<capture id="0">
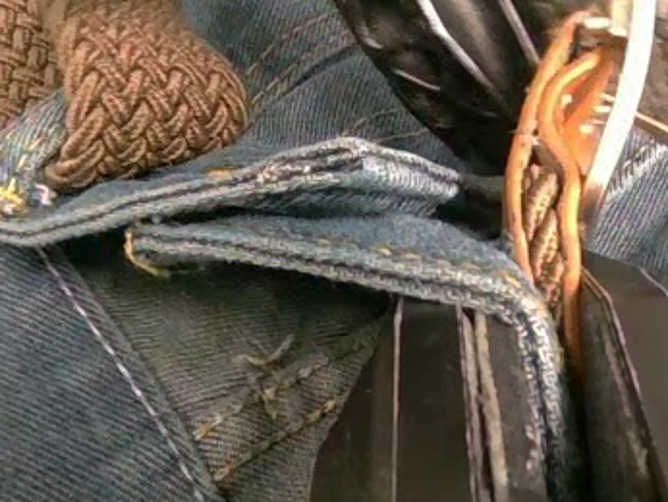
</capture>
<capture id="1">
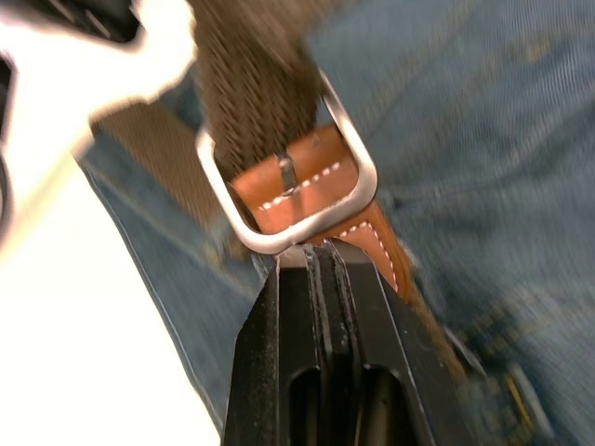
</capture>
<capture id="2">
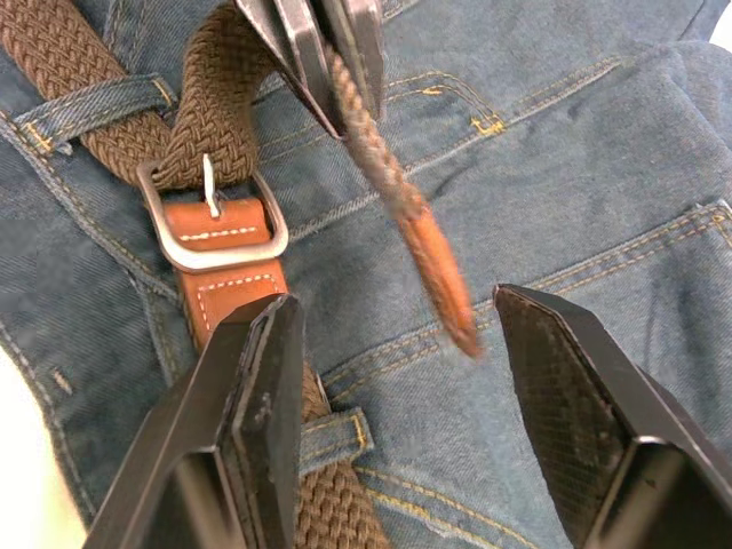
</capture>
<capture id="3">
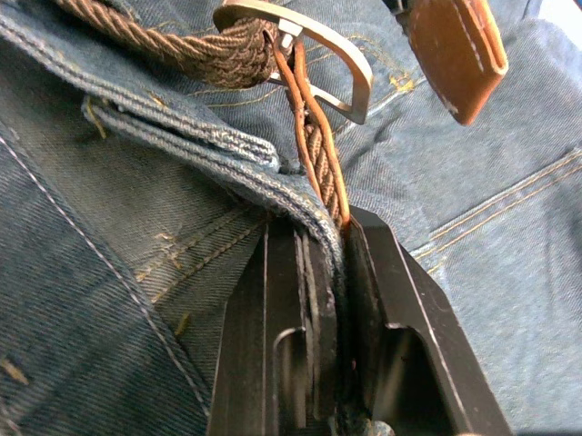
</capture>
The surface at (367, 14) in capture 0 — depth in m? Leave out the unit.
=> 0.09
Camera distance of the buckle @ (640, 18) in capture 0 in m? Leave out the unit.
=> 0.08
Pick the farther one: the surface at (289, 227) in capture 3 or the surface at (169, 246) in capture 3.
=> surface at (169, 246) in capture 3
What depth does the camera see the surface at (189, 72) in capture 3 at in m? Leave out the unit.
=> 0.10
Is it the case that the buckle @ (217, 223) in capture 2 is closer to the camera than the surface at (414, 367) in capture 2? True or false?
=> true
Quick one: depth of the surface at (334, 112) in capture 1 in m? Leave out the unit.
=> 0.11
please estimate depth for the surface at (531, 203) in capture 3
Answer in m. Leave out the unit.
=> 0.17
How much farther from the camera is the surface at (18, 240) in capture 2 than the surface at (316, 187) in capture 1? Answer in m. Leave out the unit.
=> 0.02
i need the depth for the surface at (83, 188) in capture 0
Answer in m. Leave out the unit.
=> 0.11
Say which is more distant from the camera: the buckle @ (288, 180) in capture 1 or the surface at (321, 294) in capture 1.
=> buckle @ (288, 180) in capture 1
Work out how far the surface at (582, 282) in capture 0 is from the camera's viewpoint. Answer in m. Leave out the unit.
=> 0.08
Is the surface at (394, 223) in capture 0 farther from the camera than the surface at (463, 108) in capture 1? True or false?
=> false
